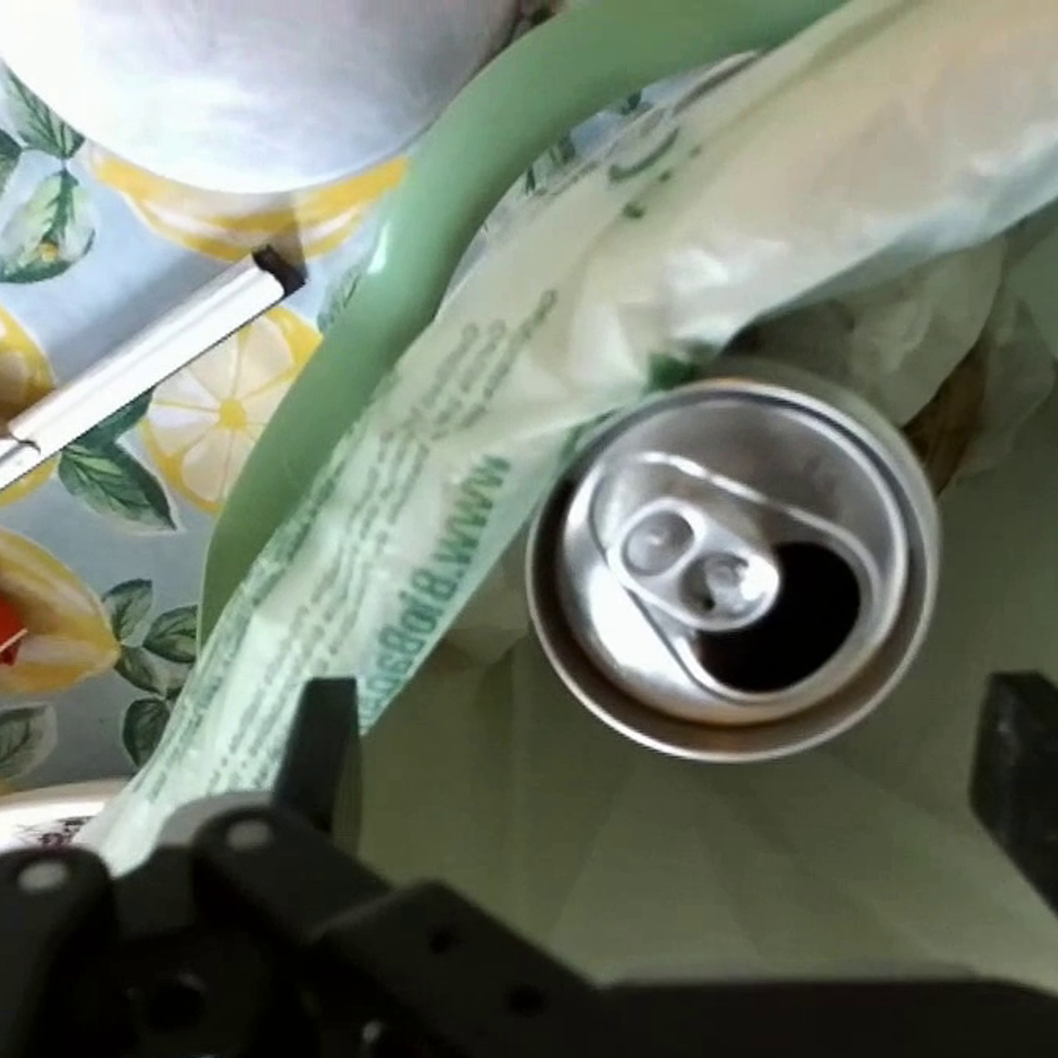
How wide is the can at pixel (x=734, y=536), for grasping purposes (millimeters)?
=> Close to 56 millimeters.
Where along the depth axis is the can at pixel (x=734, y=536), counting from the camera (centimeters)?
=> Around 14.9 centimeters.
